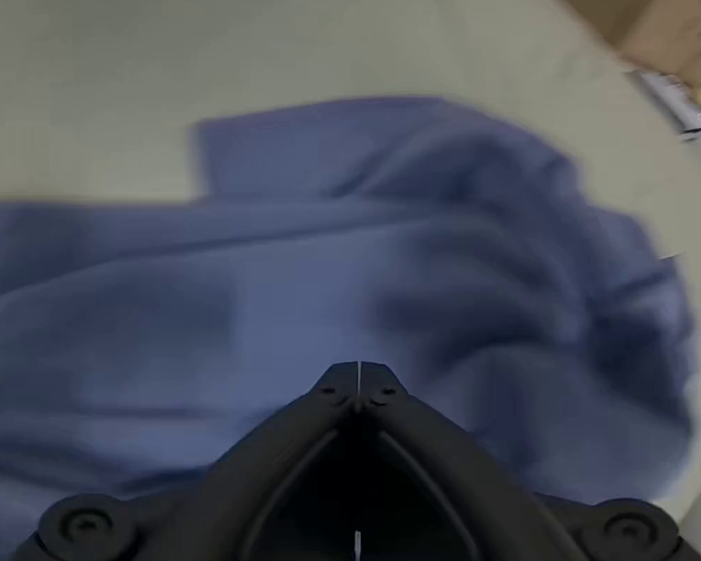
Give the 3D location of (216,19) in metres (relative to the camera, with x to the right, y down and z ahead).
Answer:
(-0.125, -0.228, 0.288)

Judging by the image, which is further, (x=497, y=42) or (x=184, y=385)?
(x=497, y=42)

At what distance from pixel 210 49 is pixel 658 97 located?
2.364ft

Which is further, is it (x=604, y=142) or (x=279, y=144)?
(x=604, y=142)

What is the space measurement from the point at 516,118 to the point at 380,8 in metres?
0.194

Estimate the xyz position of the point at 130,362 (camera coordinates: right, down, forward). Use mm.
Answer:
(-106, 44, 175)

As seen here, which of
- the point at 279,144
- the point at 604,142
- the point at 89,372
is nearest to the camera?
the point at 89,372

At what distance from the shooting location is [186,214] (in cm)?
21.3

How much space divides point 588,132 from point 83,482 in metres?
0.527

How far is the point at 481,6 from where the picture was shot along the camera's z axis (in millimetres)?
440

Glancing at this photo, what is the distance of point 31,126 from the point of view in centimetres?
20.4

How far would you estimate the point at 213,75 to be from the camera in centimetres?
26.2

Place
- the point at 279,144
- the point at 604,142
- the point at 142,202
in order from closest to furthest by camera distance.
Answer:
the point at 142,202 < the point at 279,144 < the point at 604,142

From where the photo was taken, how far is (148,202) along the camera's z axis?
0.213 meters

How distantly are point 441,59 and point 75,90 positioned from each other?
33.7cm

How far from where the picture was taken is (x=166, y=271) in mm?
191

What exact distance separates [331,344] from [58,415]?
0.479ft

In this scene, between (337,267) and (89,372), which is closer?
(89,372)

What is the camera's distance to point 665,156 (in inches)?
16.76

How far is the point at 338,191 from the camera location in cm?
24.5

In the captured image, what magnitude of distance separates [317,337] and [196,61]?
0.760 ft

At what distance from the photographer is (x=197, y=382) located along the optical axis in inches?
7.11

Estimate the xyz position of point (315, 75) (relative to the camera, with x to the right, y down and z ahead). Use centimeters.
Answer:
(-3.0, -16.4, 29.0)
